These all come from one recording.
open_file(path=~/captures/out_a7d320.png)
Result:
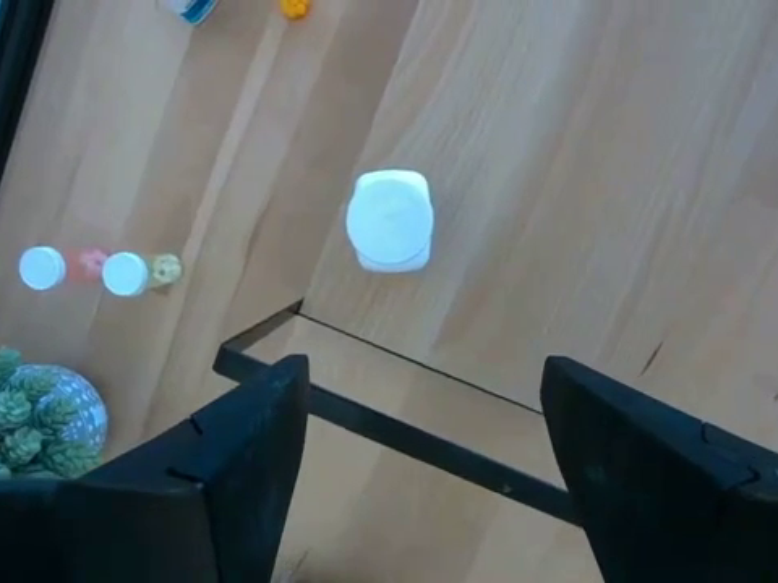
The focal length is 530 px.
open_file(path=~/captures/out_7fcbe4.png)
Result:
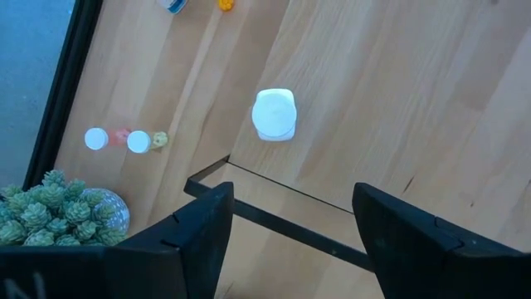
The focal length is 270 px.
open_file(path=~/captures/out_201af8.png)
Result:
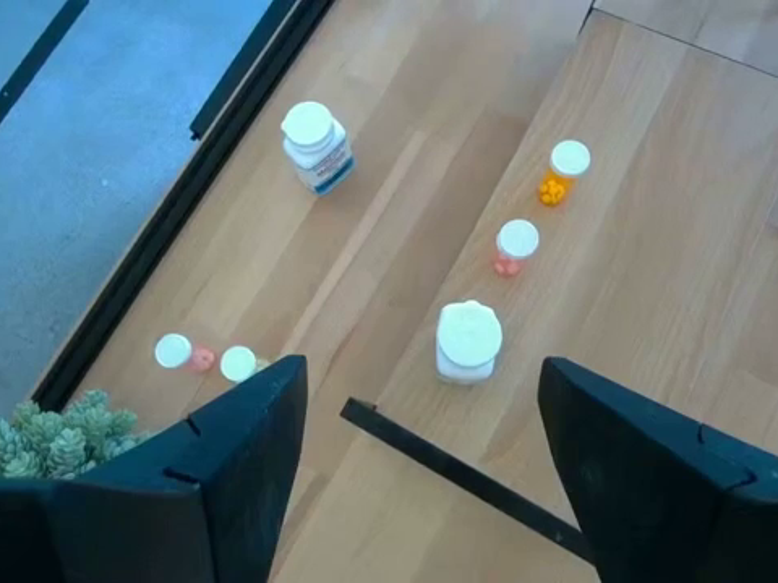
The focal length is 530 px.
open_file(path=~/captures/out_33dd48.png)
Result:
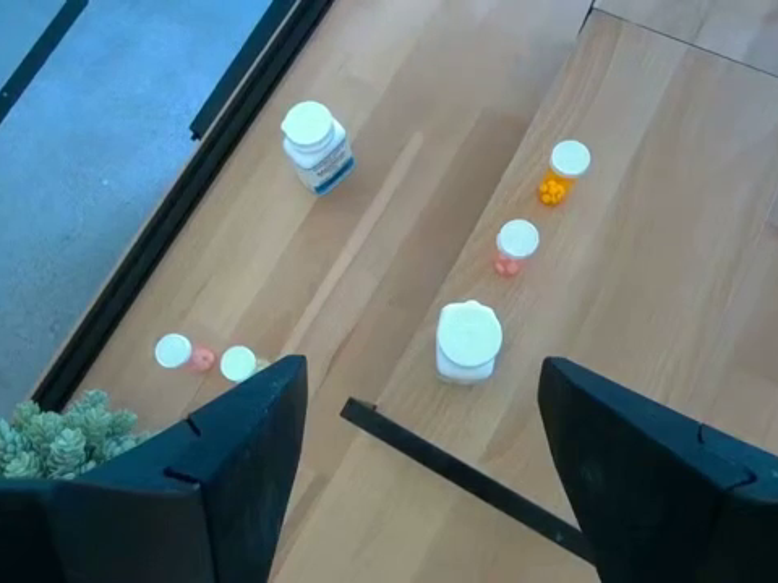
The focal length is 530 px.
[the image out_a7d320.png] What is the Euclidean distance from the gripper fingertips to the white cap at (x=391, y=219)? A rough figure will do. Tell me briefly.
Around 140 mm to the white cap at (x=391, y=219).
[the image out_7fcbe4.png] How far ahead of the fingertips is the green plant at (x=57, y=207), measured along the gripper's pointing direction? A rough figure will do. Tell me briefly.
Roughly 161 mm ahead of the tips.
